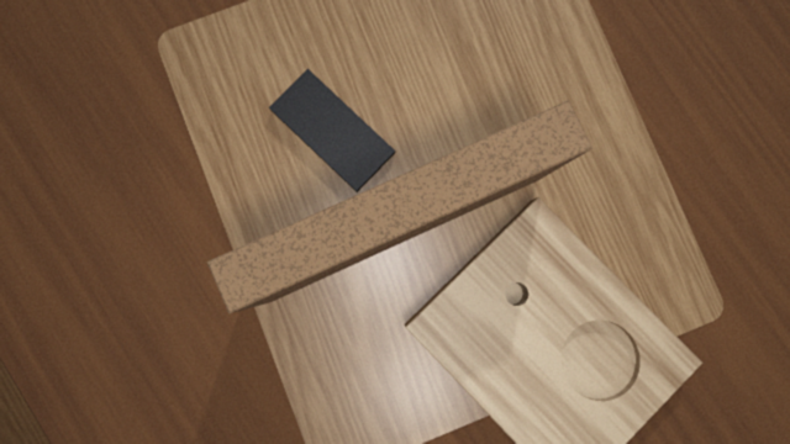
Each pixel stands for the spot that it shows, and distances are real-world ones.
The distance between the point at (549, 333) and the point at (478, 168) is 12 centimeters.
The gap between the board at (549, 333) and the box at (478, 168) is 1 centimeter.
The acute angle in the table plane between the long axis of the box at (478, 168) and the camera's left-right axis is 25 degrees.
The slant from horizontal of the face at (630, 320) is 0 degrees.
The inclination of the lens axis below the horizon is 85 degrees.
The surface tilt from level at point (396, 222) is 0 degrees.
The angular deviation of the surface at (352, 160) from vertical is 90 degrees.
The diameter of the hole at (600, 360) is 4 centimeters.
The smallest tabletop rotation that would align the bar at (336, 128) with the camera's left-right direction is 44 degrees.
